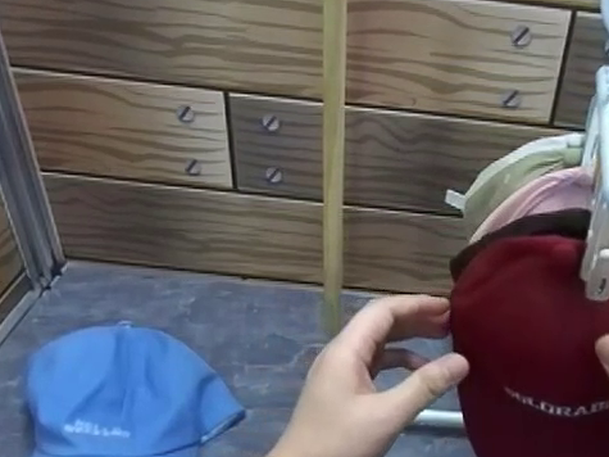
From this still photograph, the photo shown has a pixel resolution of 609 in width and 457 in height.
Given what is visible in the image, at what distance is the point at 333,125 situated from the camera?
51.2 centimetres

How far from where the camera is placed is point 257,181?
84.9 cm

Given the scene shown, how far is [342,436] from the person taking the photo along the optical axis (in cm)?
41.7

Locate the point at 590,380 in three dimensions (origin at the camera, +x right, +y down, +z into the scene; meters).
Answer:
(0.178, 0.095, 0.409)

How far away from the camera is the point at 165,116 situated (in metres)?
0.831

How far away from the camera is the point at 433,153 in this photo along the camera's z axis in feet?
2.525

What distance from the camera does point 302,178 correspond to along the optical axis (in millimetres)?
837

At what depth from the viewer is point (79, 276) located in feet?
2.945

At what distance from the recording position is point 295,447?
42.4cm

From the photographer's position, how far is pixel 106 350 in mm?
691
